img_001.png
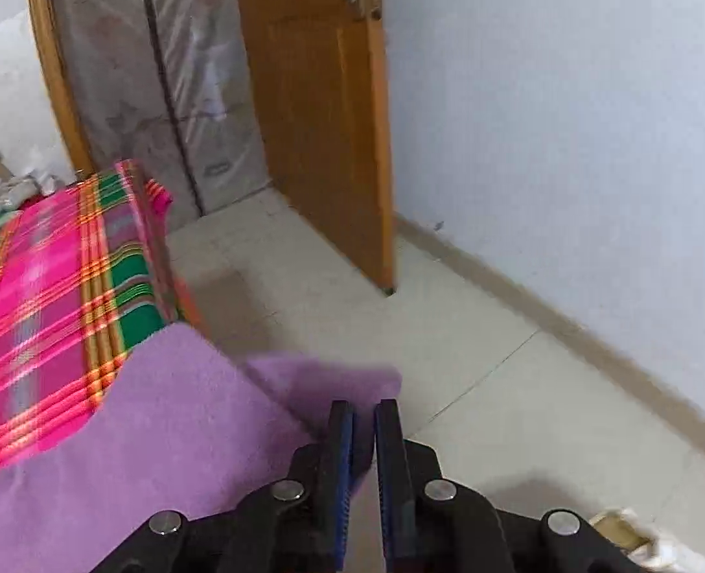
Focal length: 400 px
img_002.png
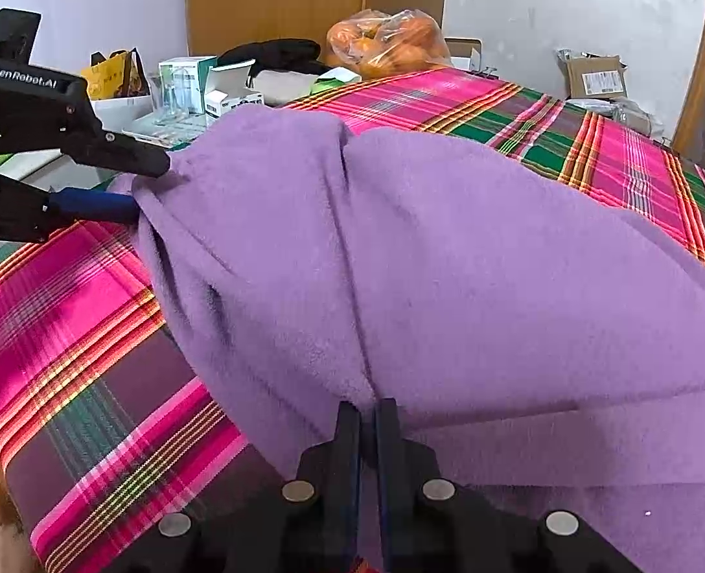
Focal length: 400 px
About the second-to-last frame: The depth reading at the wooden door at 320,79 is 105.9 cm.
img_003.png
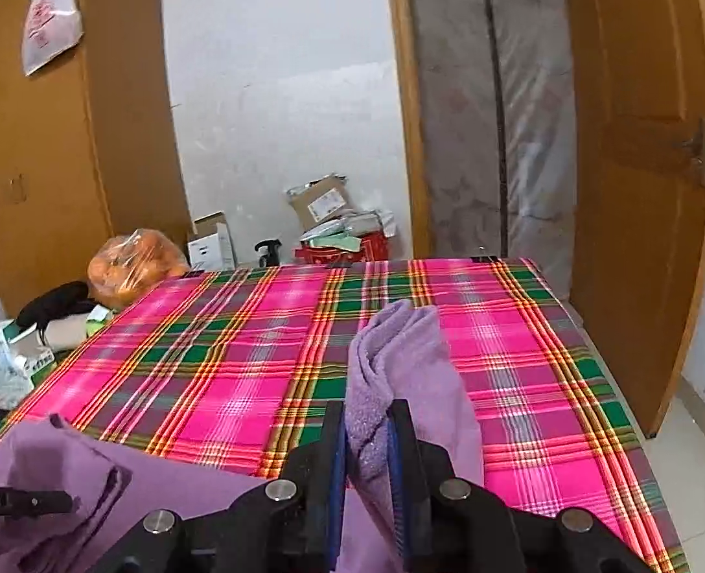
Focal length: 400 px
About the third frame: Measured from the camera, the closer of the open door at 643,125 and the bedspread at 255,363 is the bedspread.
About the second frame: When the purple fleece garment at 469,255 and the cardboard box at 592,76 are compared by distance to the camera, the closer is the purple fleece garment.
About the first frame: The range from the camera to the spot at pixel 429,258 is 140.1 cm.
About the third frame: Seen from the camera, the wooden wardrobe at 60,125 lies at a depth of 95.4 cm.
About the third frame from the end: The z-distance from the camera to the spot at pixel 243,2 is 133.4 cm.
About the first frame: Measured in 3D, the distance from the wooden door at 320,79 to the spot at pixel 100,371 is 108.5 cm.
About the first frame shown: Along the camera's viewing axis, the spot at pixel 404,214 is 150.0 cm out.
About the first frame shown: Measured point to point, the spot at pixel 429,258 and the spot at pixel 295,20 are 93.9 cm apart.
